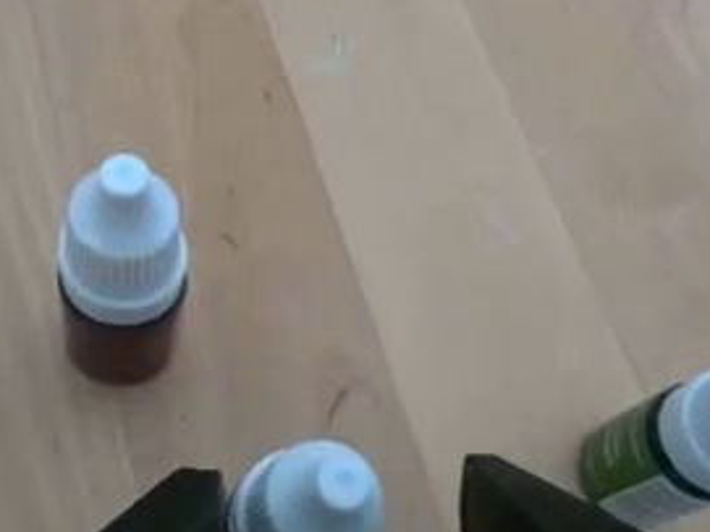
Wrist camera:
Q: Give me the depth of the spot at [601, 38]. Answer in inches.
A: 8.0 inches.
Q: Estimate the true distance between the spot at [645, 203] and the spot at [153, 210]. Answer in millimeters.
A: 115 millimeters.
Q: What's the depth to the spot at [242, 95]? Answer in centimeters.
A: 16.9 centimeters.
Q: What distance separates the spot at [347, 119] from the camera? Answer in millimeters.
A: 172 millimeters.
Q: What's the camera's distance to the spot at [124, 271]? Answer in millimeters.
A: 104 millimeters.
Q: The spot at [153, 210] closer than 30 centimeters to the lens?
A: Yes.
